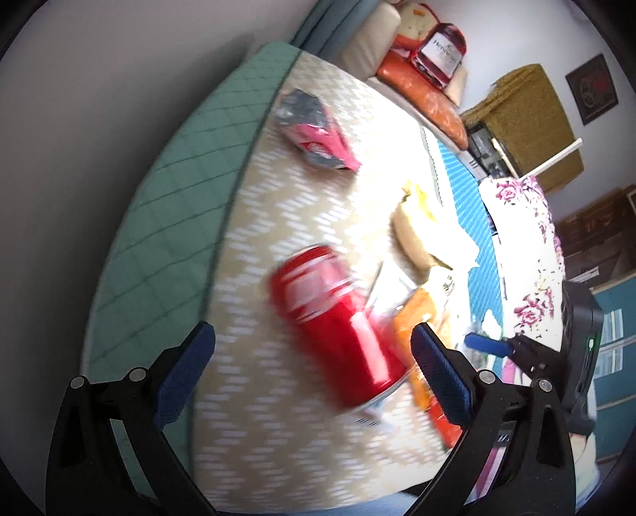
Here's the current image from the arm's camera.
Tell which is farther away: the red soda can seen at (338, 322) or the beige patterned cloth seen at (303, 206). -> The beige patterned cloth.
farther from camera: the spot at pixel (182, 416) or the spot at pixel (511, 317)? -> The spot at pixel (511, 317).
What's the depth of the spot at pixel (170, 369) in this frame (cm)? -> 6.6 cm.
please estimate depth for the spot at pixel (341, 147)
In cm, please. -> 22.1 cm.
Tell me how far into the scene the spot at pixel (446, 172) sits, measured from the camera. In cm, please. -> 42.5 cm.
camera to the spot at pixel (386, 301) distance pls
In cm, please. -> 20.4 cm.
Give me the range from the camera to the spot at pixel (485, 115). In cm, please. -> 117.0 cm.
